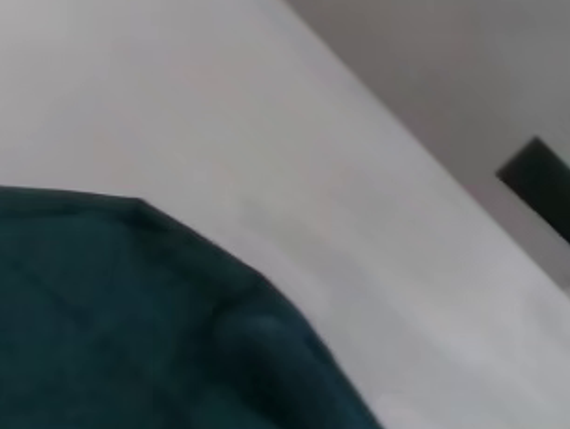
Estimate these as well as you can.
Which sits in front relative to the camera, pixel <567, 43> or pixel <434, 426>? Pixel <434, 426>
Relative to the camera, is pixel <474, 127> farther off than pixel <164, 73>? Yep
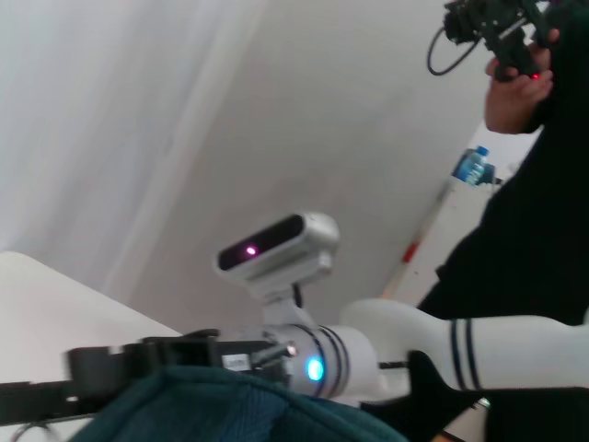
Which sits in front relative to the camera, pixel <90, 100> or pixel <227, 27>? Pixel <90, 100>
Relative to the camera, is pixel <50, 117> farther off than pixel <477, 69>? Nope
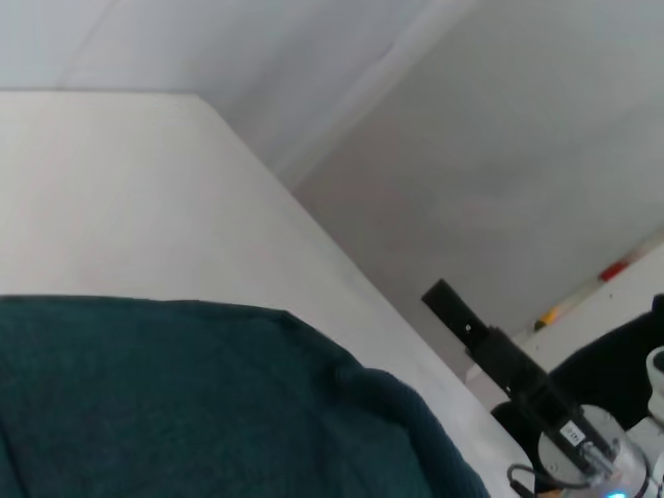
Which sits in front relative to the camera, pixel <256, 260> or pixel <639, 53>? Pixel <256, 260>
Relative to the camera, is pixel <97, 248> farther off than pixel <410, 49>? Nope
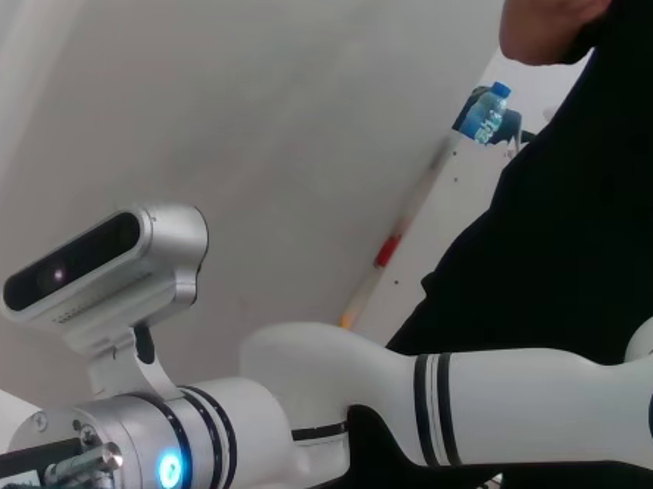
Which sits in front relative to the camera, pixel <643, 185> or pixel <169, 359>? Pixel <643, 185>
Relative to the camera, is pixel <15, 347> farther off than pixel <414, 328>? Yep
